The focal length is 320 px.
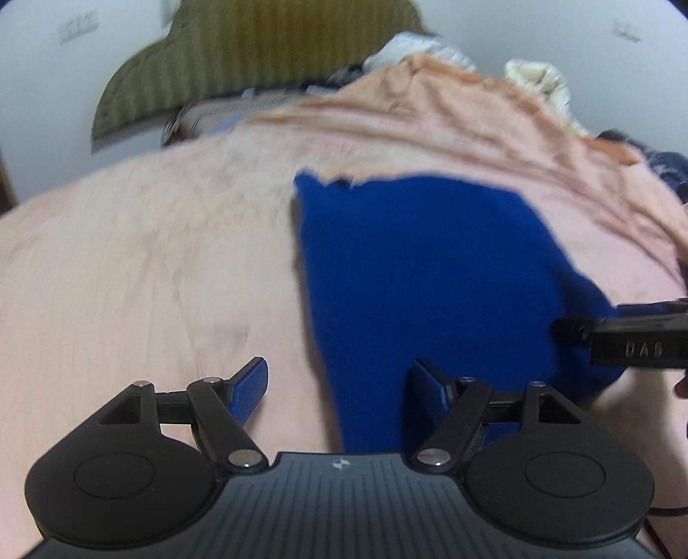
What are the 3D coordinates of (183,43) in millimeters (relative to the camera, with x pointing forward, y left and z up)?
(887, 621, 964)

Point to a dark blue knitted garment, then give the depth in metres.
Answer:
[422, 267], 0.207 metres

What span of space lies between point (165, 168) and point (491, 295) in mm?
490

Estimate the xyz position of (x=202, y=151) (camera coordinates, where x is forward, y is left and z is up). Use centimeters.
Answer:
(48.8, 23.8, 23.5)

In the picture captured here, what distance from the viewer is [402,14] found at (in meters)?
1.294

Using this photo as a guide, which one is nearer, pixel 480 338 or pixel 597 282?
pixel 480 338

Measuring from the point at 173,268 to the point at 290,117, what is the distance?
0.422 metres

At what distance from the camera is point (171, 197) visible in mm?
356

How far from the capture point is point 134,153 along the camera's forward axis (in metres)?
1.068

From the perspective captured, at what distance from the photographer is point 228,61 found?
3.431 ft

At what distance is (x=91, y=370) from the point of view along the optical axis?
0.173m

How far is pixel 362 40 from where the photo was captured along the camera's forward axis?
129.6 centimetres

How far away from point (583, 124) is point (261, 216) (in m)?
1.893

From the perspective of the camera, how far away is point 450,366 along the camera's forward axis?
0.160 meters

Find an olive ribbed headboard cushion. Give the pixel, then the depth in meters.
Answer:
(258, 56), 1.101 meters

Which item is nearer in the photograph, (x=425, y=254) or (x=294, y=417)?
(x=294, y=417)

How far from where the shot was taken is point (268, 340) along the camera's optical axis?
0.662ft

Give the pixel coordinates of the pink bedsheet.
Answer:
(142, 275)

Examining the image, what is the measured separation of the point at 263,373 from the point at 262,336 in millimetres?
66

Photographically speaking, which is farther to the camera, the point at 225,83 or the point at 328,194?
the point at 225,83
